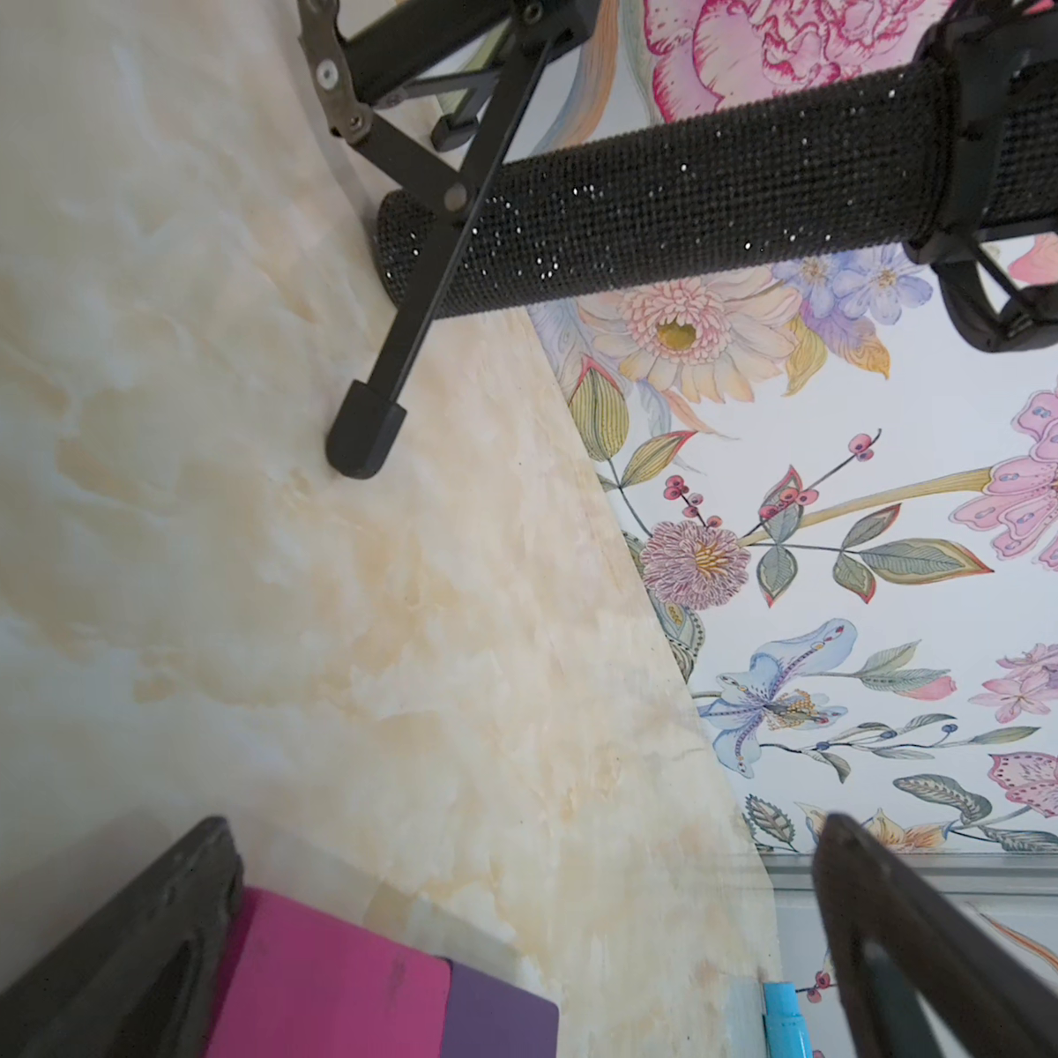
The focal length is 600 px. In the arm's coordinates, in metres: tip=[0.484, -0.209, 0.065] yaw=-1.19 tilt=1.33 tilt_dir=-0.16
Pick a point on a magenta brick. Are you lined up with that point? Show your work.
Magenta brick: pixel (331, 980)
Spot straight below the gripper: (278, 856)
Error right in the image: about 0.003 m
Error up in the image: about -0.019 m
Image right, in the arm's axes = (cos(yaw), sin(yaw)) = (cos(-1.19), sin(-1.19)) = (0.372, -0.928)
Image up, in the arm's axes = (-sin(yaw), cos(yaw)) = (0.928, 0.372)
Move = error right * image right + error up * image up = 0.003 * (0.372, -0.928) + (-0.019) * (0.928, 0.372) = (-0.017, -0.010) m
Goal = tip + move = (0.484, -0.209) + (-0.017, -0.010) = (0.467, -0.219) m
Distance to move = sqrt((-0.017)^2 + (-0.010)^2) = 0.01972 m
Lined up (within 0.02 m)? 0.01972 < 0.02, so yes
